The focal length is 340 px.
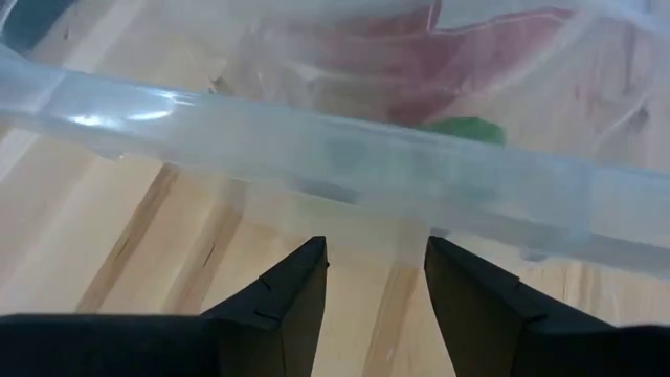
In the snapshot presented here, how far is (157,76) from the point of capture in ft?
0.853

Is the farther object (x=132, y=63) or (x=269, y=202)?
(x=132, y=63)

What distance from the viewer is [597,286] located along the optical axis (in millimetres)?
218

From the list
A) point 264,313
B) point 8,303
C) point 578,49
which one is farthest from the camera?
point 578,49

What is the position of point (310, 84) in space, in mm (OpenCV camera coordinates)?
(-20, -79, 246)

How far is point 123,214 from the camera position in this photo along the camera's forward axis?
0.219 metres

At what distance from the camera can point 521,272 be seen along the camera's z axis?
21.7cm

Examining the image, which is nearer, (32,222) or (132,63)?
(32,222)

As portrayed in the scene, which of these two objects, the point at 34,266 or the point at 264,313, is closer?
the point at 264,313

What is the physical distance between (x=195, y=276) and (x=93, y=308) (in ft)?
0.194

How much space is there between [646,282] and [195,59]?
1.184 feet

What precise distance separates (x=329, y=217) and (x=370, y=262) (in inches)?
1.55

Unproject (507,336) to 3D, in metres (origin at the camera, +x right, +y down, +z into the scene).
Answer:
(0.030, 0.026, 0.059)

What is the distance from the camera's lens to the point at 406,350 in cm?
19.8

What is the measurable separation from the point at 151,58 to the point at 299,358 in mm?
280

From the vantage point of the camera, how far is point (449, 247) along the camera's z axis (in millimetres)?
88

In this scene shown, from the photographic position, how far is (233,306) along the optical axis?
0.202ft

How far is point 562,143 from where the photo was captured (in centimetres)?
23.7

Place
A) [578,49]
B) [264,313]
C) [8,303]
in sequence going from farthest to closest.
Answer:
[578,49], [8,303], [264,313]

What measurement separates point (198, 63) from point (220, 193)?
11.4 cm

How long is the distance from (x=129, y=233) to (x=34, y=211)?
0.065m

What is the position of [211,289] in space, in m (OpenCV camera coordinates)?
(-0.076, 0.059, 0.204)

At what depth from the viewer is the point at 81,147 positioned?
0.235m
